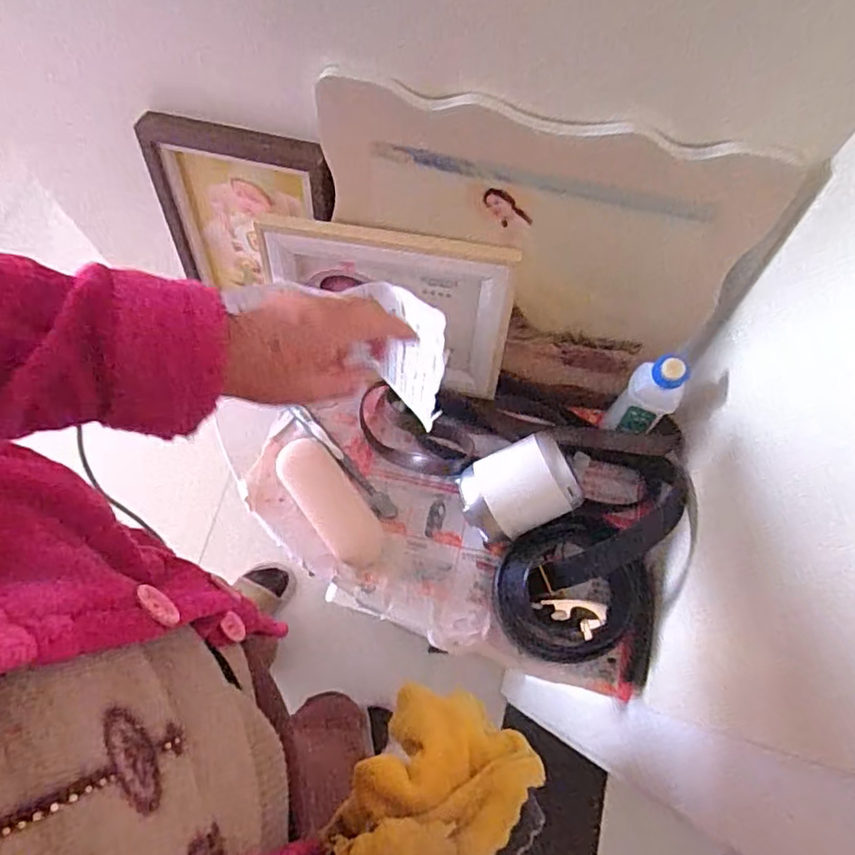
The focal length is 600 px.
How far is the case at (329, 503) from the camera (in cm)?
55.4
